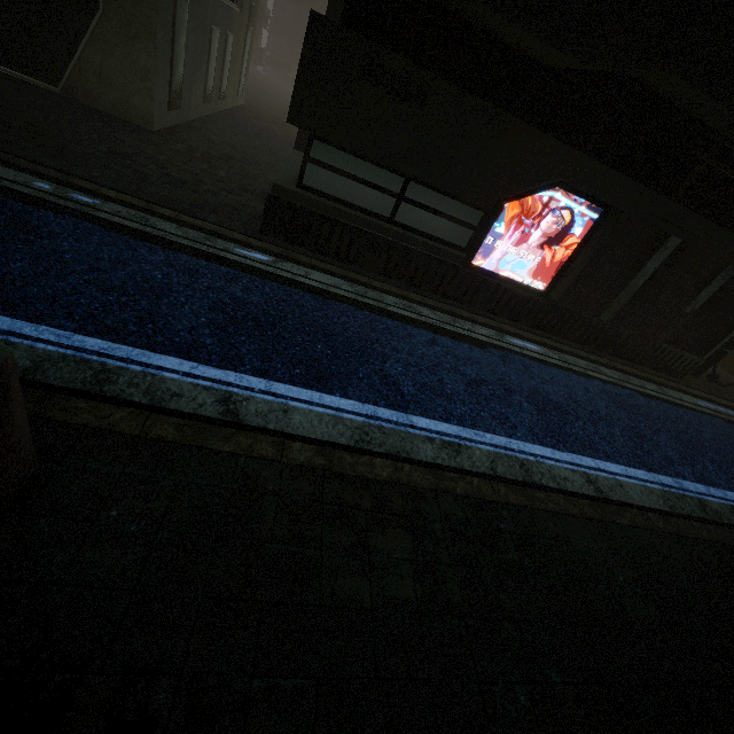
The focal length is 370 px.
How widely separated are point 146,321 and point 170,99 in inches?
377

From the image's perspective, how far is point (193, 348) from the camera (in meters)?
4.27

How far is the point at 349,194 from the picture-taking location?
7336 mm

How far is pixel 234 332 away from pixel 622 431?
22.8 feet

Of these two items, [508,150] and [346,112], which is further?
[508,150]

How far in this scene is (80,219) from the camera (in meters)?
5.42

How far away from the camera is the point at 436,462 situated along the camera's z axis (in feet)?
14.4

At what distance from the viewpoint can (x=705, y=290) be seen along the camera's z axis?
345 inches

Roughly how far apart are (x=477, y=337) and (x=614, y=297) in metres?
3.92

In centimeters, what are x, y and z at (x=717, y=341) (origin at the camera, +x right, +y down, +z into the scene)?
(932, -69, 976)

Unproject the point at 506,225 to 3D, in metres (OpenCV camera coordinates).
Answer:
(2.87, -2.92, 7.56)

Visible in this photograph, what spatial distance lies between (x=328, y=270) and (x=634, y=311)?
7.55m

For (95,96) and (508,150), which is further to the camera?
(95,96)

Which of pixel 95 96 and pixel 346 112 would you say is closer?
pixel 346 112

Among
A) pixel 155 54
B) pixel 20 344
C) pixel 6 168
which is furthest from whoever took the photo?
pixel 155 54

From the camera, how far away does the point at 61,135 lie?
7.32m

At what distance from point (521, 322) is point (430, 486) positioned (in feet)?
20.9

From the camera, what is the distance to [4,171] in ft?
18.5

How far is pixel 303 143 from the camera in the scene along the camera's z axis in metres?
9.88

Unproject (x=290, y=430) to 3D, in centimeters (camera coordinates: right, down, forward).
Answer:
(-81, 68, 392)

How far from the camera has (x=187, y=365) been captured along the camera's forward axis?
4.03m

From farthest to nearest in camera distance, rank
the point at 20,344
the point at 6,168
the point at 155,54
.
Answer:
the point at 155,54 > the point at 6,168 > the point at 20,344

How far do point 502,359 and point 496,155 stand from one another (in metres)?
3.79
